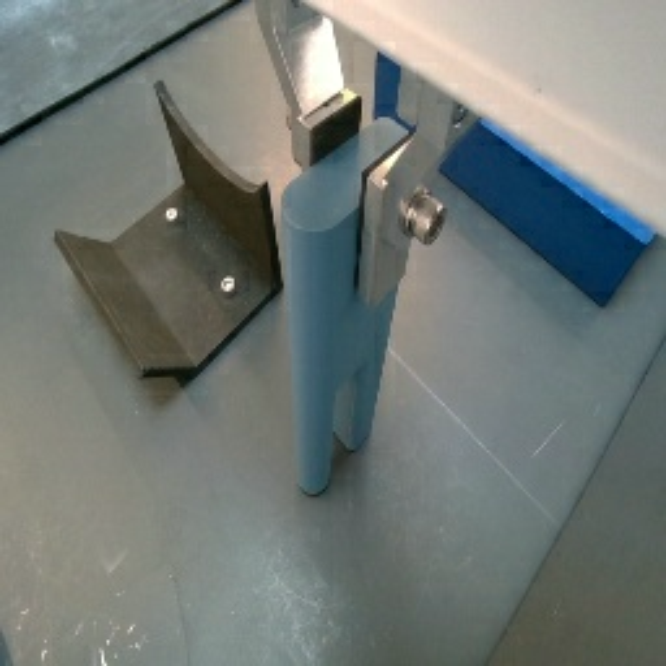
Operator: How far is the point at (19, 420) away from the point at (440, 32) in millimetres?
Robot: Approx. 303 mm.
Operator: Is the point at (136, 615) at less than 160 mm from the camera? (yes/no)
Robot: No.
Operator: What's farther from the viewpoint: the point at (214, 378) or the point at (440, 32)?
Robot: The point at (214, 378).
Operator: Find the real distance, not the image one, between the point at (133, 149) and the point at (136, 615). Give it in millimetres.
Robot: Approx. 299 mm.
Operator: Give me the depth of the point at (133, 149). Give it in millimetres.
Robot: Approx. 374 mm.
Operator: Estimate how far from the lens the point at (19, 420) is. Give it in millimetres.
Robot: Approx. 264 mm.
